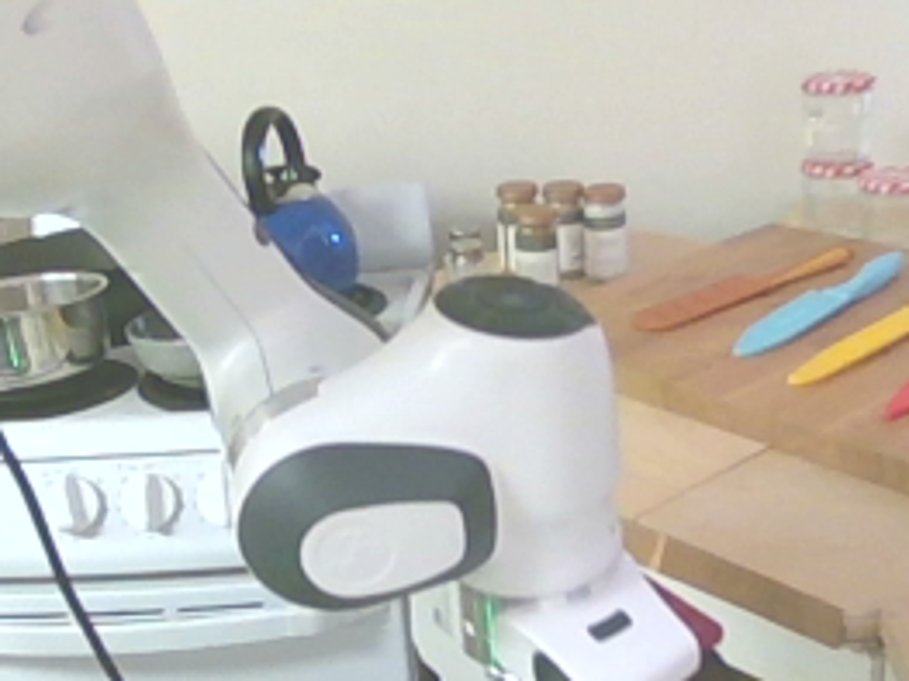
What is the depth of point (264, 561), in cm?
57.1
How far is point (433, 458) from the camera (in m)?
0.562
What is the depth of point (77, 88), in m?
0.457
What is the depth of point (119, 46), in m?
0.467
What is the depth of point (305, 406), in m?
0.580
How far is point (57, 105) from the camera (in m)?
0.456
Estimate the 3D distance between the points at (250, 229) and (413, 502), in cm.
16.0
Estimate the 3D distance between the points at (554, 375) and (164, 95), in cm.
19.3
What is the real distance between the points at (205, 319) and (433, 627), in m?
0.218
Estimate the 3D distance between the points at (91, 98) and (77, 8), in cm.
3.0
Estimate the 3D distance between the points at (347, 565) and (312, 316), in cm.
14.2
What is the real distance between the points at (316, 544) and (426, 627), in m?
0.201
